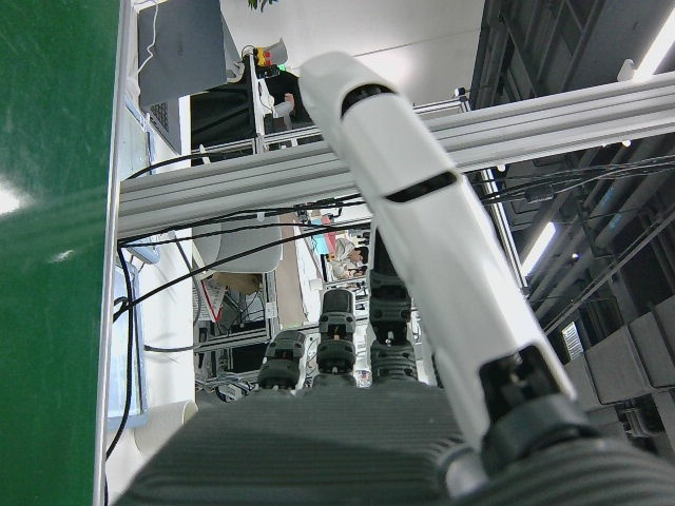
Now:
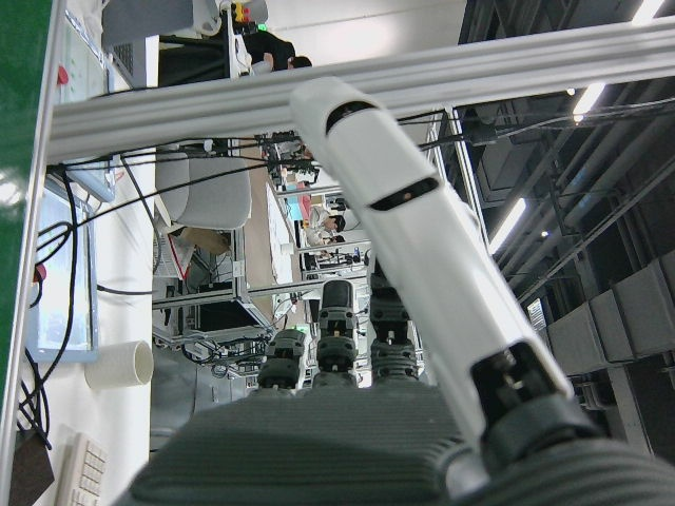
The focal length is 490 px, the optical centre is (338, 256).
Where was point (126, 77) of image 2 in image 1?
[162, 134]
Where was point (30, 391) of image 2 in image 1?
hidden
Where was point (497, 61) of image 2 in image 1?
[554, 118]
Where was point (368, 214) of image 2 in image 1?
moved
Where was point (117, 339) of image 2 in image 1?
[164, 399]
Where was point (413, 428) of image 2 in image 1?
on the gripper
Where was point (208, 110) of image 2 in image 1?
[262, 182]
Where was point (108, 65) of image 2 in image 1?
[148, 127]
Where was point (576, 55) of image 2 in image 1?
[636, 107]
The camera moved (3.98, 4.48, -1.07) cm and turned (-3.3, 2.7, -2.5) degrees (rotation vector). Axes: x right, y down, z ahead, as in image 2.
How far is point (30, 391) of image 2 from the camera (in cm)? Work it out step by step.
In image 1: hidden, so can't triangulate
Depth by eye ~ 71.7 cm
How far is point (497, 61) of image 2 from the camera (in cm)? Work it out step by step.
In image 1: (554, 118)
Lens distortion: small
With the camera's turn undone = (554, 118) rotated by (3.3, -2.7, 2.5) degrees = (537, 99)
Shift in x = 537 - 497 = 40 px
Pixels from centre = 537 - 338 = 199 px
Depth = (focal length * move right - pixels from centre * move ahead) / shift = (490 * 3.98 - 199 * (-1.07)) / 40 = (1950.2 - (-212.93)) / 40 = 2163.13 / 40 = 54.1 cm
